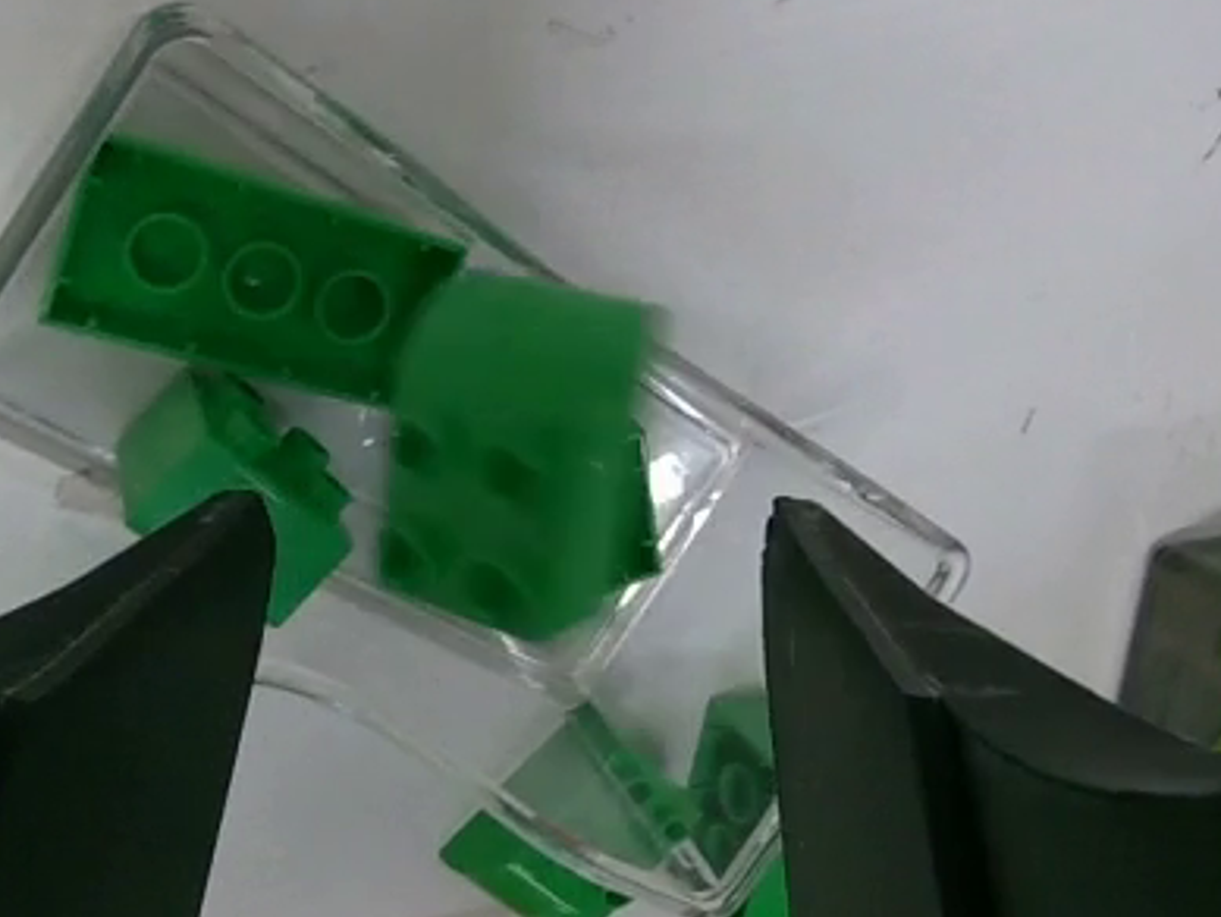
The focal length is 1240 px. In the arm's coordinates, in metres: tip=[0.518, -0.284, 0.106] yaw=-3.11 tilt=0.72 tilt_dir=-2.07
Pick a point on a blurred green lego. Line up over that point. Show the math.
Blurred green lego: pixel (516, 460)
Spot straight below the gripper: (354, 392)
Error right in the picture ≈ 0.022 m
Error up in the picture ≈ -0.008 m
Picture right, in the arm's axes = (cos(yaw), sin(yaw)) = (cos(-3.11), sin(-3.11)) = (-1.000, -0.032)
Picture up, in the arm's axes = (-sin(yaw), cos(yaw)) = (0.032, -1.000)
Move = error right * picture right + error up * picture up = 0.022 * (-1.000, -0.032) + (-0.008) * (0.032, -1.000) = (-0.022, 0.007) m
Goal = tip + move = (0.518, -0.284) + (-0.022, 0.007) = (0.496, -0.277) m
Length of the move = sqrt((-0.022)^2 + 0.007^2) = 0.023 m
Lined up before the move (within 0.02 m)? 0.023 >= 0.02, so no
